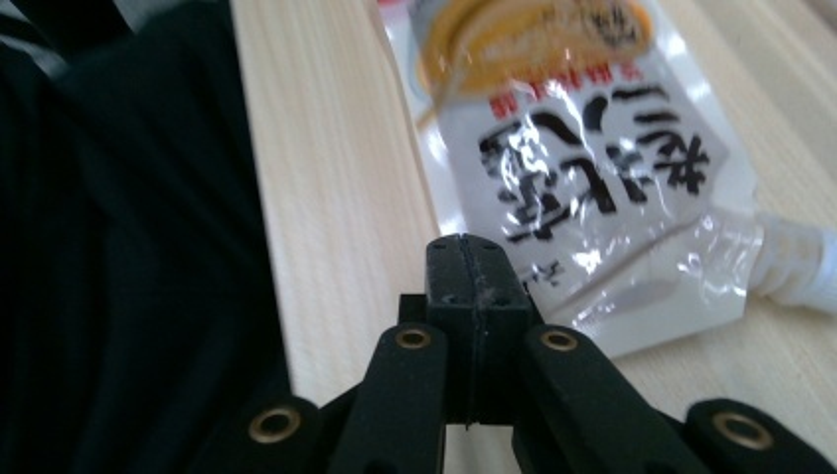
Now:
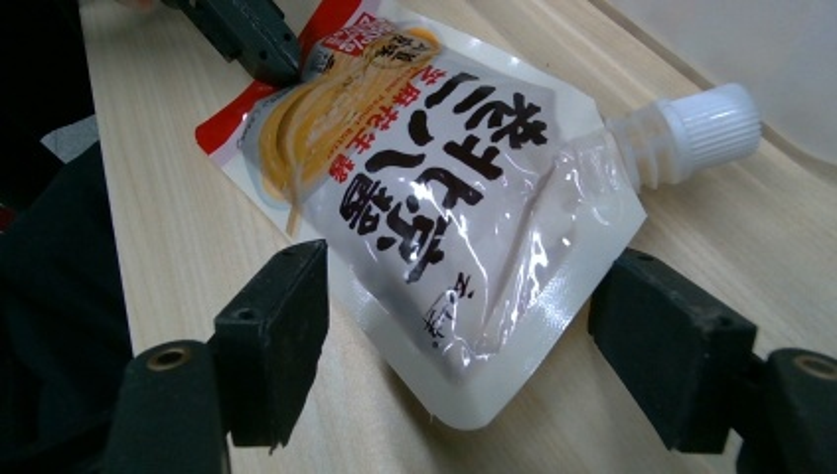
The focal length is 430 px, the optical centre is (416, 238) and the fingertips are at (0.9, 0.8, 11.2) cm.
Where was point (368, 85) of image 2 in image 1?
[568, 39]
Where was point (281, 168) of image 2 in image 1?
[442, 63]
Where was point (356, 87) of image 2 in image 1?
[555, 32]
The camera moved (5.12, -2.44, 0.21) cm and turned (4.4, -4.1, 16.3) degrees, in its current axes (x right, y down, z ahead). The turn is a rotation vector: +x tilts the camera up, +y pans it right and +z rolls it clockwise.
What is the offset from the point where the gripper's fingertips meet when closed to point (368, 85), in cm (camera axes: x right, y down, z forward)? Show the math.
Same point in image 1: (568, 39)
Lens distortion: small
Without the rotation = (568, 39) rotated by (-4.4, 4.1, -16.3) degrees = (540, 35)
Parallax in x = 540 - 368 = 172 px
Pixels from centre = 540 - 416 = 124 px
Depth = (focal length × move right - pixels from centre × move ahead) / parallax = (430 × 5.12 - 124 × 0.21) / 172 = (2201.6 - 26.04) / 172 = 2175.56 / 172 = 12.6 cm
Right of the camera = (x - centre x) × depth / focal length = (368 - 416) × 12.6 / 430 = -1.4 cm
Down from the camera = (y - centre y) × depth / focal length = (85 - 238) × 12.6 / 430 = -4.5 cm
From the fingertips = (right, down, depth) - fingertips = (-1.4, -4.5, 12.6) - (0.9, 0.8, 11.2) = (-2.3, -5.3, 1.4) cm
Between the fingers? no
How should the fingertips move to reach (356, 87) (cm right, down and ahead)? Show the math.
Same point in image 1: (555, 32)
Lens distortion: small
Without the rotation = (555, 32) rotated by (-4.4, 4.1, -16.3) degrees = (525, 33)
Parallax in x = 525 - 356 = 169 px
Pixels from centre = 525 - 416 = 109 px
Depth = (focal length × move right - pixels from centre × move ahead) / parallax = (430 × 5.12 - 109 × 0.21) / 169 = (2201.6 - 22.89) / 169 = 2178.71 / 169 = 12.9 cm
Right of the camera = (x - centre x) × depth / focal length = (356 - 416) × 12.9 / 430 = -1.8 cm
Down from the camera = (y - centre y) × depth / focal length = (87 - 238) × 12.9 / 430 = -4.5 cm
From the fingertips = (right, down, depth) - fingertips = (-1.8, -4.5, 12.9) - (0.9, 0.8, 11.2) = (-2.7, -5.3, 1.7) cm
Between the fingers? no
